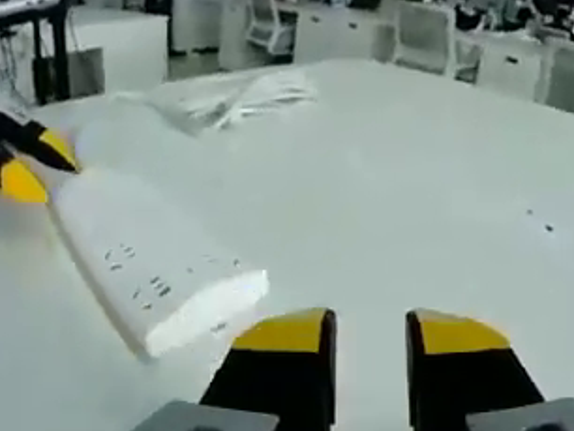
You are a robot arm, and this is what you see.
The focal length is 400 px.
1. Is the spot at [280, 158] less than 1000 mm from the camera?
Yes
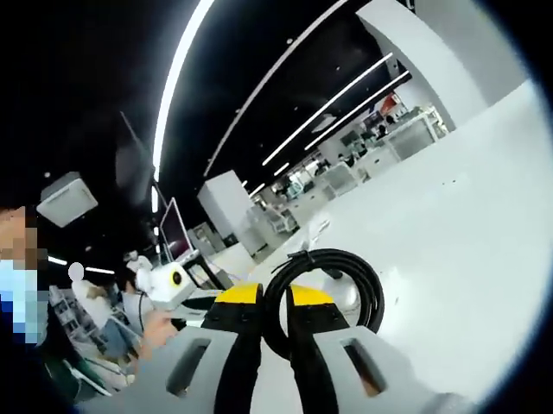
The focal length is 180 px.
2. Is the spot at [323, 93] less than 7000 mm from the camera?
Yes
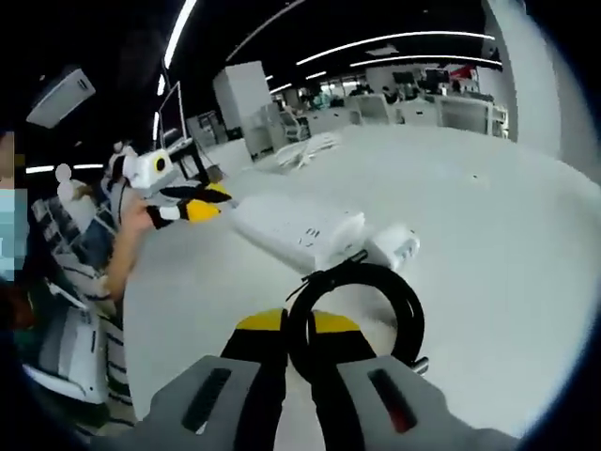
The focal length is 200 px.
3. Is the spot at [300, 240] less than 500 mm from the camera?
Yes
